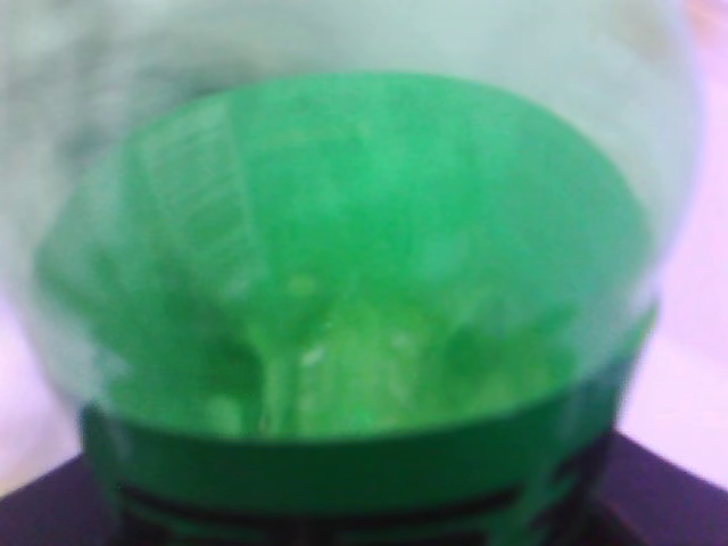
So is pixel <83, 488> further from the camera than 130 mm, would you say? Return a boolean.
False

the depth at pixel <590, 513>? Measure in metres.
0.060 m

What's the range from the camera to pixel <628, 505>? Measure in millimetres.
61 mm

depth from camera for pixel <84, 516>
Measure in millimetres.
60 mm

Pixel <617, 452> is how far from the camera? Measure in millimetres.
72 mm

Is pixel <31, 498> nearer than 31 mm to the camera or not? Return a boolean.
False

